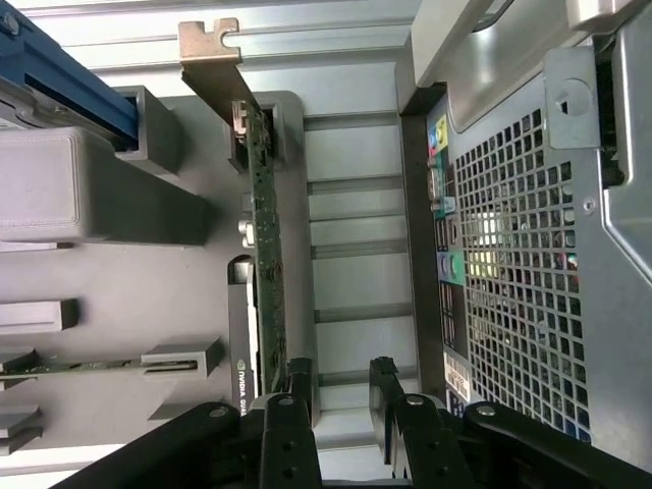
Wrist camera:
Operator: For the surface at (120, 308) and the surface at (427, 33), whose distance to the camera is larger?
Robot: the surface at (120, 308)
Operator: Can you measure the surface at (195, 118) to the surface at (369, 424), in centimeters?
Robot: 21.4 centimeters
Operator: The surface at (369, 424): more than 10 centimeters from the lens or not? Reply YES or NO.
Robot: YES
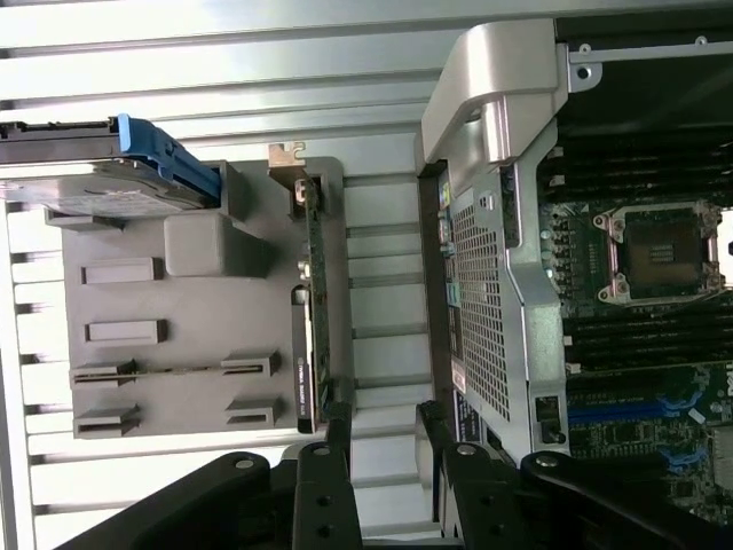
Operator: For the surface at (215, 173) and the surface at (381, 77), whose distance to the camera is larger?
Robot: the surface at (381, 77)
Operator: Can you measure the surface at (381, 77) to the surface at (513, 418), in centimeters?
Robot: 26.8 centimeters
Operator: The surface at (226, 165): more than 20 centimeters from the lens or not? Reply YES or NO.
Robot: YES
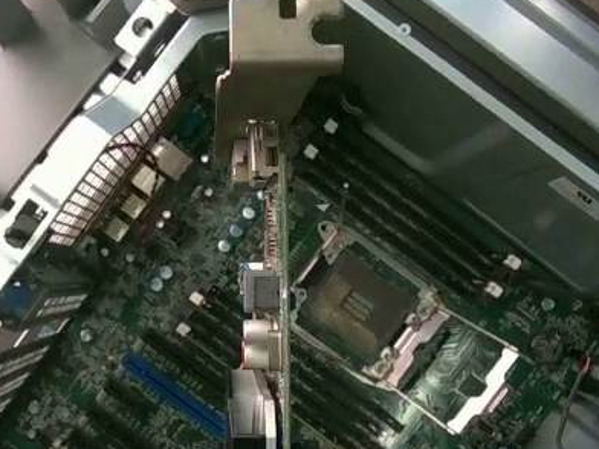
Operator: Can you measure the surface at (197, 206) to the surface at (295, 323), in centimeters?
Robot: 9.8 centimeters
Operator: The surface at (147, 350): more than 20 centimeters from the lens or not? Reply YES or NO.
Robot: YES
